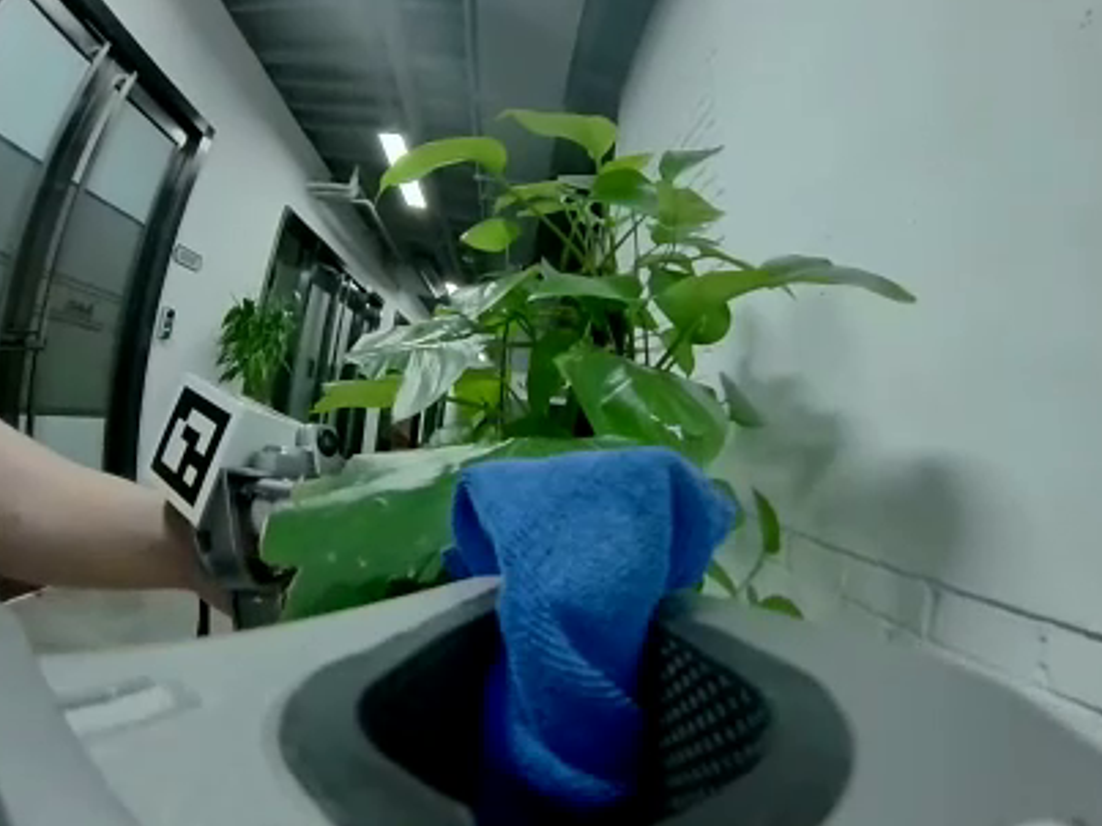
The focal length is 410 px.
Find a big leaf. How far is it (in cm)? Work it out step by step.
Location: (622, 397)
Edges: (566, 379), (723, 436)
Apparent span = √((723 - 566)² + (436 - 379)²) = 167 px
Actual span ≈ 12.6 cm
Depth = focal length · actual span / apparent span = 410 · 12.6 / 167 = 30.9 cm
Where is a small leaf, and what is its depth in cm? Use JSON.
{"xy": [490, 236], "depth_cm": 54.7}
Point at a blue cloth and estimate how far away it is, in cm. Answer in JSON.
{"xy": [586, 537], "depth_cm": 8.5}
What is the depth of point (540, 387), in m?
0.47
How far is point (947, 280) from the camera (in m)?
0.35
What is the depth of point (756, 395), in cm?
70.6
